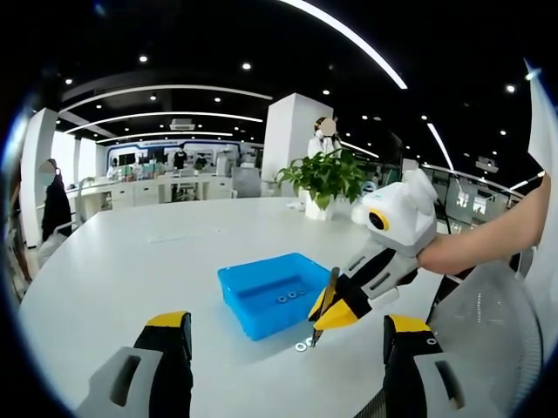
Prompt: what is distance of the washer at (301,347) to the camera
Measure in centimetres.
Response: From the viewpoint of this photo, the washer at (301,347) is 20.7 centimetres away.

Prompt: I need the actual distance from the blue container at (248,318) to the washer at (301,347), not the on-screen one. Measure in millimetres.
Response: distance from the blue container at (248,318) to the washer at (301,347) is roughly 85 millimetres

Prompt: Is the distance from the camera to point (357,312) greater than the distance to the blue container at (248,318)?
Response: no

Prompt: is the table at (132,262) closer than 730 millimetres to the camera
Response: yes

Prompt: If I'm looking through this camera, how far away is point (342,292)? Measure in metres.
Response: The range from the camera to point (342,292) is 0.195 metres.

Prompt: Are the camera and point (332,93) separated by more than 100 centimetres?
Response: yes

